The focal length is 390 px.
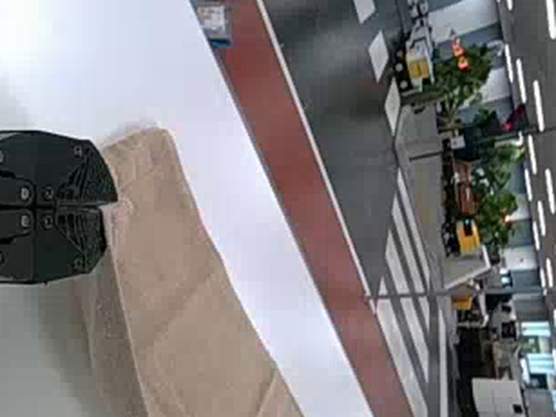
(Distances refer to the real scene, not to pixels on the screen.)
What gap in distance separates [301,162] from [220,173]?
2451 mm

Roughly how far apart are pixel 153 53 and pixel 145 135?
0.386 ft

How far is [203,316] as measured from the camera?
426 mm

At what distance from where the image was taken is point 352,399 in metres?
0.813

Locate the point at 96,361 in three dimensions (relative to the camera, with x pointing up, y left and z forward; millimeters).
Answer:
(-125, 148, 308)

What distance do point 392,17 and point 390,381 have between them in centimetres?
820.7

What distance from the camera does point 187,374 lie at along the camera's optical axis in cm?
39.1

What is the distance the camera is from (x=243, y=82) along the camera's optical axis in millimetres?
2366

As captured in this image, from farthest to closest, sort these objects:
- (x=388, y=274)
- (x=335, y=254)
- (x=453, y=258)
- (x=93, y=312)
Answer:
(x=453, y=258) → (x=388, y=274) → (x=335, y=254) → (x=93, y=312)

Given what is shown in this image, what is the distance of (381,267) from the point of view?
4435mm

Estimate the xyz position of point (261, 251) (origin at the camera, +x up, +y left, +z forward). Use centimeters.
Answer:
(-6.5, 2.6, 60.0)

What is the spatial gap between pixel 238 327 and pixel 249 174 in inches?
9.33

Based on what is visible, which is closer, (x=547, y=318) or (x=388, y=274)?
(x=388, y=274)

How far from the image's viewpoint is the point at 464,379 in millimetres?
7965

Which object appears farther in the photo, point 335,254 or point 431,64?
point 431,64

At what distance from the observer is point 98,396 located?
0.321 metres

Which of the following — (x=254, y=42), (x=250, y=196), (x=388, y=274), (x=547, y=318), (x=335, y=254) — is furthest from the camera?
(x=547, y=318)

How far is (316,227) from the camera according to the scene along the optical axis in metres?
2.969

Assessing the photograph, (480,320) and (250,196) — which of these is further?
(480,320)

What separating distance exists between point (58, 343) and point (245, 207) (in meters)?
0.327

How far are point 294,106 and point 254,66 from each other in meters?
0.586

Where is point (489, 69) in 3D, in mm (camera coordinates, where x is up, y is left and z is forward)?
(2983, -4531, 8721)

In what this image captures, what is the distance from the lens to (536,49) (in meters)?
8.724
